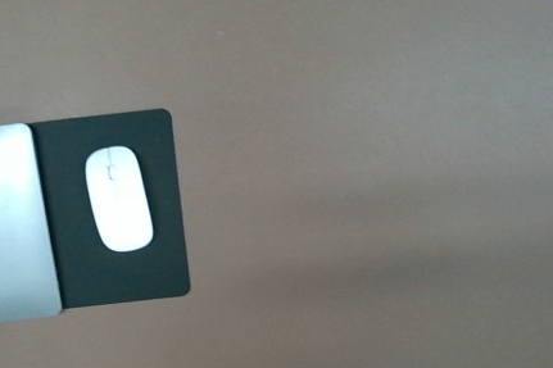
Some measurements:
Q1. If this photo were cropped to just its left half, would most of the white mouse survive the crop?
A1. Yes.

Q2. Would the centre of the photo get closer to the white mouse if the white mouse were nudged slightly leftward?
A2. No.

